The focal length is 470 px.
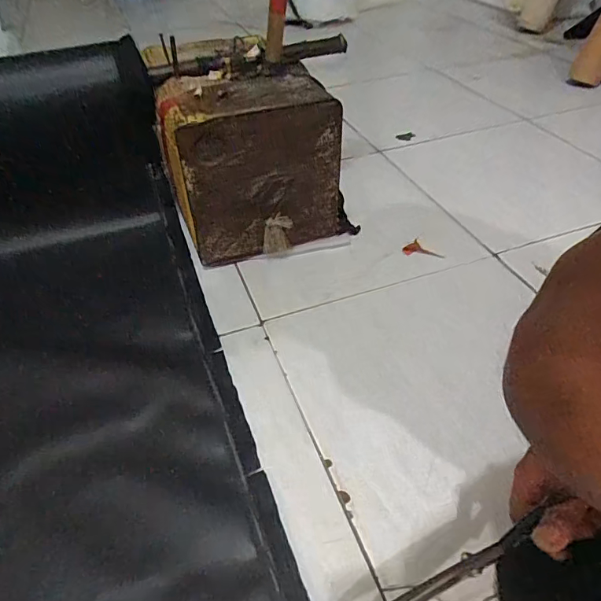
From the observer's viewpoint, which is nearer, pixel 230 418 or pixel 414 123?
pixel 230 418

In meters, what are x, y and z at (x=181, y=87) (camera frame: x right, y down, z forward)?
(-0.163, -0.292, 0.641)

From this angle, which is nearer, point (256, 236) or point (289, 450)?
point (289, 450)

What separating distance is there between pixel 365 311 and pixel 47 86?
0.534 m

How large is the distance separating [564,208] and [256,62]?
1.112 metres

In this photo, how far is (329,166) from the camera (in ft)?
2.342

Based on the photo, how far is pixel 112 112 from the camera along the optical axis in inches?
26.11

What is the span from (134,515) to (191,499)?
0.186 ft

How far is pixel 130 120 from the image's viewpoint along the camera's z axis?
2.241 ft

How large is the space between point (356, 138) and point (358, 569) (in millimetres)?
1094

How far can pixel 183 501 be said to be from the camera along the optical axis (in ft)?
1.581

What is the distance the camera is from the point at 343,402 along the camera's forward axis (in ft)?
1.856

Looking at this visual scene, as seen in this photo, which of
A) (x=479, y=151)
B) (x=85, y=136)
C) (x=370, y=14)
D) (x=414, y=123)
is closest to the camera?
(x=85, y=136)

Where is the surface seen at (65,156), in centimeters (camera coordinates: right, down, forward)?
(-36.0, -22.1, 71.6)

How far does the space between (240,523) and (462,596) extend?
8.35 inches

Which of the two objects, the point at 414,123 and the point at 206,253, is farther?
the point at 414,123

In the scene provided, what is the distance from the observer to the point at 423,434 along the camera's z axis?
0.527 meters

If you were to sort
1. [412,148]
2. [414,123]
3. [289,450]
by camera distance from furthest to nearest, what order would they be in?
[414,123]
[412,148]
[289,450]

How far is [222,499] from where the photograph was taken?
48.4 centimetres

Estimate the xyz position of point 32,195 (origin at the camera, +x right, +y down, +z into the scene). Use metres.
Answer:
(-0.419, -0.164, 0.731)

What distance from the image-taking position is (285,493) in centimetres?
48.5

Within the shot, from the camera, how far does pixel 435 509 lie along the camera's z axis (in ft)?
1.539

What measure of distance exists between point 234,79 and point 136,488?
556 mm
